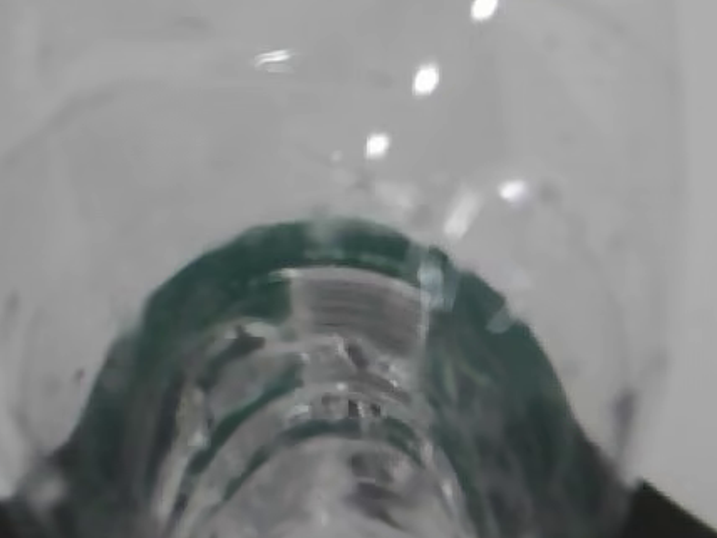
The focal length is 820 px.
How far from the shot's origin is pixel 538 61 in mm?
342

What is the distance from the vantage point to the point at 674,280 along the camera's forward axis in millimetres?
332

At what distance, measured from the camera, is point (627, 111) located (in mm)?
350

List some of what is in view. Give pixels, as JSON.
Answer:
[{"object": "clamped Yibao mineral water", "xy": [324, 275]}]

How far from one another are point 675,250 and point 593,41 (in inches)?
3.78

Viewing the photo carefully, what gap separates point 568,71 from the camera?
345mm

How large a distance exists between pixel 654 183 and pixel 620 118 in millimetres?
31

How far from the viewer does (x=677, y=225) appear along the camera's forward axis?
1.116 ft

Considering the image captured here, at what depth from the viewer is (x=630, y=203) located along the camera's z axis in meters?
0.34

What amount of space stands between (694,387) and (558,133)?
11.1 cm

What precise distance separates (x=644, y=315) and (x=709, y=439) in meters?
0.05

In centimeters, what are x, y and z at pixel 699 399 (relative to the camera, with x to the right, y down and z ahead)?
(12.9, 4.9, 32.2)

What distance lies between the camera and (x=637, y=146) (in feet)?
1.14

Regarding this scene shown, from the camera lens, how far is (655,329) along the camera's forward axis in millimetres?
321

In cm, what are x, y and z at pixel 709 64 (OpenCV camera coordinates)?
(16.1, -9.4, 38.3)
